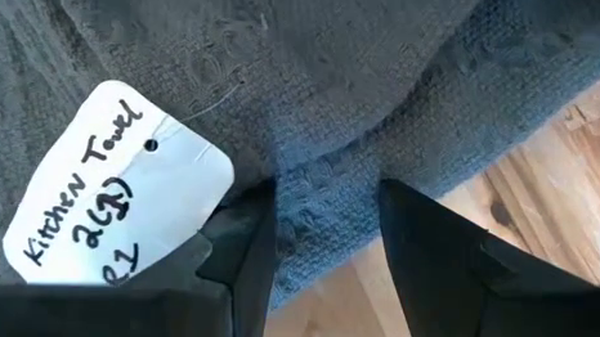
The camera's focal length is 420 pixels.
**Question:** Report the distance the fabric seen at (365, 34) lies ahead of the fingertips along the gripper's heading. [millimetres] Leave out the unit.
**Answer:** 33

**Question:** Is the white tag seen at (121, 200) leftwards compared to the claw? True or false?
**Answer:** true

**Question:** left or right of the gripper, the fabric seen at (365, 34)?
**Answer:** right

